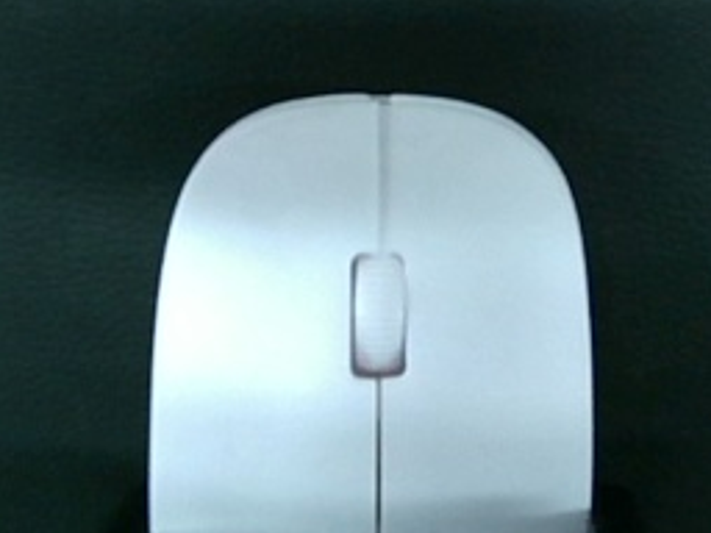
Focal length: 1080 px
Less than 20 centimeters between the lens and the white mouse at (373, 342)? Answer yes or no.
=> yes
From the white mouse at (373, 342), how far is the surface at (581, 56)? In centimetres, please. Round it.
=> 5 centimeters
How far does the surface at (406, 137) sit from the surface at (351, 498)? In centimetres, please. Round it.
=> 5 centimeters
Could you estimate how far the surface at (351, 498) is from the camera? In centimetres, please. Round it.
=> 14 centimeters
The surface at (190, 426) and the surface at (287, 134): distance? In centimetres, please. Round it.
=> 4 centimeters
